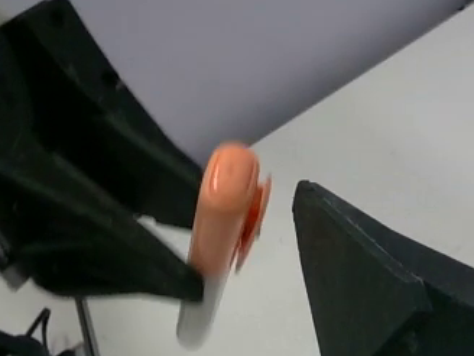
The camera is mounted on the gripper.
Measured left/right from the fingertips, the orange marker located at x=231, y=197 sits 2.4 centimeters right.
